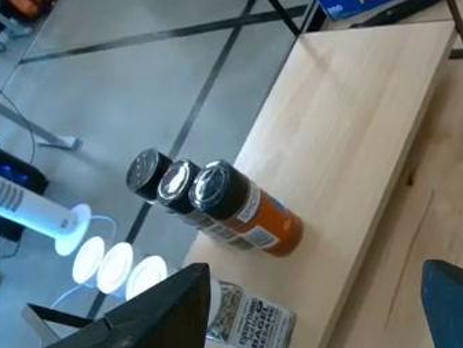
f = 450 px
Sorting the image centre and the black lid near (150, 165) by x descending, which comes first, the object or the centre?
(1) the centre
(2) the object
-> (1) the centre
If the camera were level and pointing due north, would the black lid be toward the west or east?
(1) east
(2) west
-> (2) west
